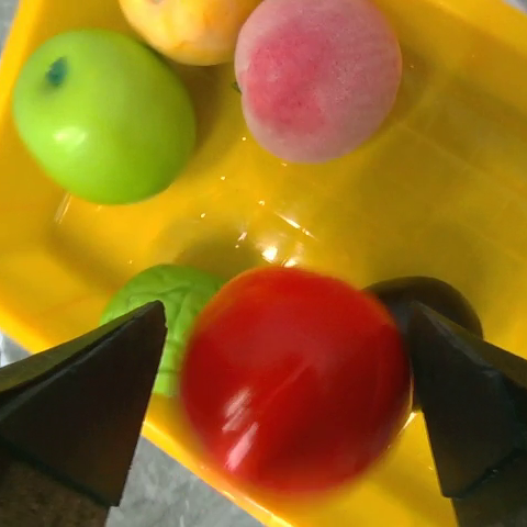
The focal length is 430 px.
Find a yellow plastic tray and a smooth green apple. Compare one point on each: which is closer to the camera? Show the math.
Yellow plastic tray: pixel (511, 165), depth ≈ 21.3 cm
Smooth green apple: pixel (104, 115), depth ≈ 17.9 cm
Depths: 17.9 < 21.3
Answer: smooth green apple
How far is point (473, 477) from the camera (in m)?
0.094
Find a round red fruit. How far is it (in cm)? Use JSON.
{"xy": [296, 395], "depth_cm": 11.6}
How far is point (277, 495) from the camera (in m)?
0.122
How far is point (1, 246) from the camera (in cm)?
24.8
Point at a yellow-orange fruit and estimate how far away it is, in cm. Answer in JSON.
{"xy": [187, 22], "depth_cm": 18.0}
